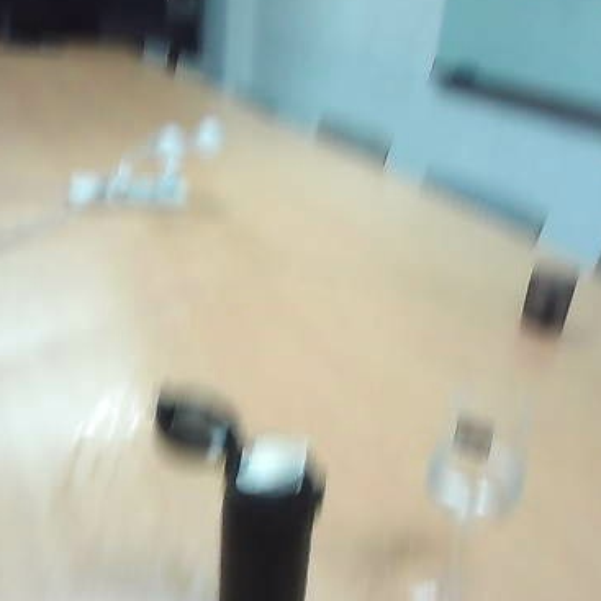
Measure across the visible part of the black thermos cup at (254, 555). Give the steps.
True span ≈ 5.8 cm
Endpoints: (222, 552), (306, 561)
Span in pixels = sqrt((306 - 222)^2 + (561 - 552)^2) = 84 px
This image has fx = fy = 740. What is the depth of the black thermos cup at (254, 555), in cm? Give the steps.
Distance from the camera = focal length * true span / span in pixels = 740 * 5.8 / 84 = 51.1 cm
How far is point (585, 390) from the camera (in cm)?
107.3
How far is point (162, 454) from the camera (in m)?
0.87
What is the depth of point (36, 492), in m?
0.80
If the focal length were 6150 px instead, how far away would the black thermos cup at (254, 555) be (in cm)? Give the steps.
Distance from the camera = focal length * true span / span in pixels = 6150 * 5.8 / 84 = 424.6 cm
